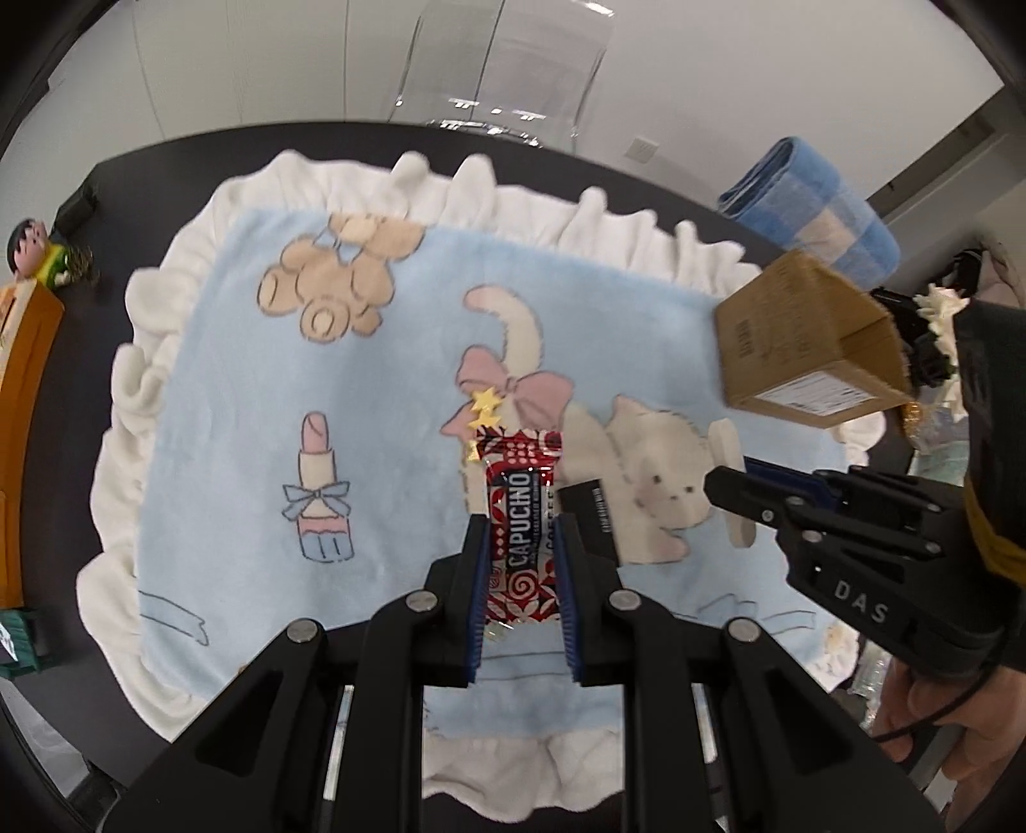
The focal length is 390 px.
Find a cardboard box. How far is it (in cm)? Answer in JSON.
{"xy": [810, 351], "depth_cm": 21.7}
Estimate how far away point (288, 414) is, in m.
0.212
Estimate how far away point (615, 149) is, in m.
0.962
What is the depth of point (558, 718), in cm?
20.9
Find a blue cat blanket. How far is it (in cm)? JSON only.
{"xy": [308, 481], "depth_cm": 20.7}
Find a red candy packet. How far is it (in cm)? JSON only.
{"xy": [518, 461], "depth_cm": 10.4}
